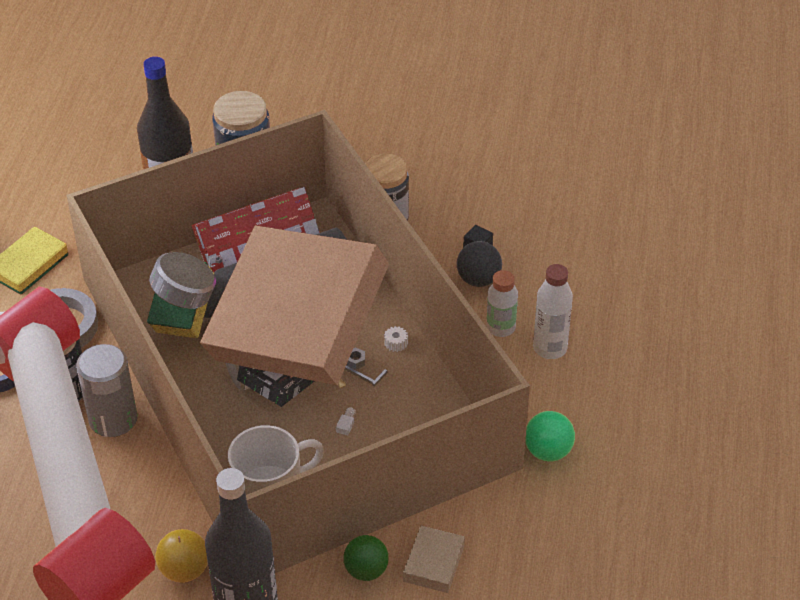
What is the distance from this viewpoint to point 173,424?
216.0cm

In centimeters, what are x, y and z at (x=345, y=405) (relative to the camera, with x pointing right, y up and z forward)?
(-7.5, -14.5, 227.3)

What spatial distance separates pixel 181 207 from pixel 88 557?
906 millimetres

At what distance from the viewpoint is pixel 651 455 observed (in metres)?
2.215

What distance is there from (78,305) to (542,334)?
668mm

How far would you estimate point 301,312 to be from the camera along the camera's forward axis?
213.4 cm

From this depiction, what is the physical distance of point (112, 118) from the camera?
269.3cm

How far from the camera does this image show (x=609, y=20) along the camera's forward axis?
2866 mm

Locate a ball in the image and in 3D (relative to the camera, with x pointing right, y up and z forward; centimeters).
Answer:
(478,263), at (11.3, 5.2, 238.2)

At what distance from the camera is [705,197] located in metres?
2.559

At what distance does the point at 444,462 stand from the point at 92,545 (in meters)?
0.602

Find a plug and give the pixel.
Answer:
(346, 422)

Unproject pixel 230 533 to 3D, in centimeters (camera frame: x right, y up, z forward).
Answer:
(-19.0, -26.1, 185.6)

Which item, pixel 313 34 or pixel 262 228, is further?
pixel 313 34

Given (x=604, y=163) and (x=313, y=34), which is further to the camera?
(x=313, y=34)

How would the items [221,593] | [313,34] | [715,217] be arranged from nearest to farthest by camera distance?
1. [221,593]
2. [715,217]
3. [313,34]

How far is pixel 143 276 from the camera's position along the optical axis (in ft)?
8.017

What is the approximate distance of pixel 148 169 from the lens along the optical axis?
2.356 meters

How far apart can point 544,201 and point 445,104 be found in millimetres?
275
